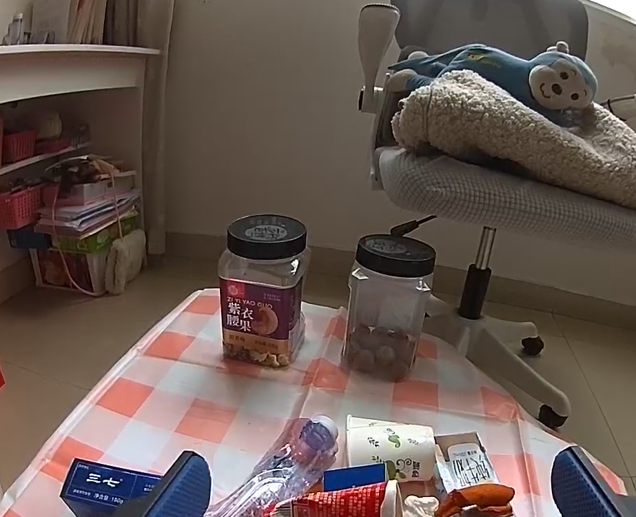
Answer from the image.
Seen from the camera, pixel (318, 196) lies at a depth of 135.4 centimeters.
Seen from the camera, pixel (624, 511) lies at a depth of 6.0 centimeters.
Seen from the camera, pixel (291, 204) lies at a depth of 137.9 centimeters.
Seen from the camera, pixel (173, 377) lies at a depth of 48.1 centimeters.
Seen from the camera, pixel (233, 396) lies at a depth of 45.8 centimeters.
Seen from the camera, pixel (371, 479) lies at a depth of 29.6 centimeters.
